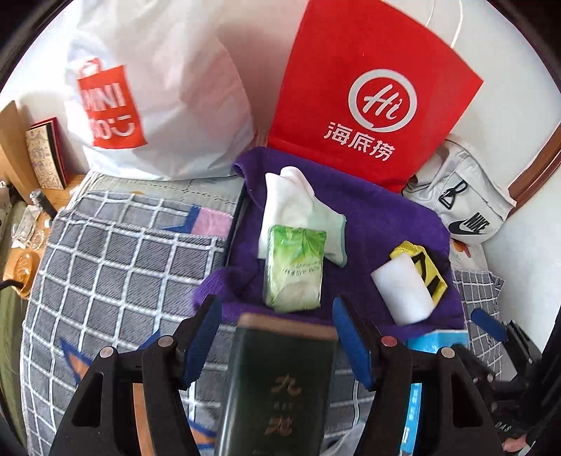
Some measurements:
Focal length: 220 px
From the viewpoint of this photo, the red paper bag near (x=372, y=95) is eighteen centimetres away.
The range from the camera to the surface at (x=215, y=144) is twenty-two centimetres.
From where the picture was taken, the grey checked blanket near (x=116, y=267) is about nineteen centimetres away.
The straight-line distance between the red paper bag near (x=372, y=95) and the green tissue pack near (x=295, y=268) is twenty-one centimetres.
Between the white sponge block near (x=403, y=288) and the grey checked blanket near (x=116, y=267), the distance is thirty-two centimetres.
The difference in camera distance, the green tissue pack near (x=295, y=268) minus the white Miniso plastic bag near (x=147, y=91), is eight centimetres.
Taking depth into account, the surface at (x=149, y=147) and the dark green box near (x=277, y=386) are twenty-four centimetres apart.
